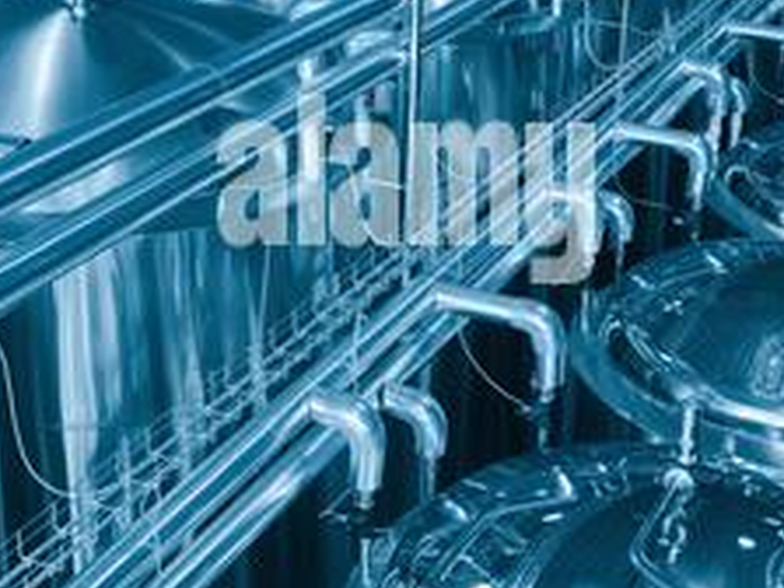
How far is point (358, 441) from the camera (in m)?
1.868
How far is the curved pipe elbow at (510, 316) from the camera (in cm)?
214.3
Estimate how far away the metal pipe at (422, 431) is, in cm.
200.8
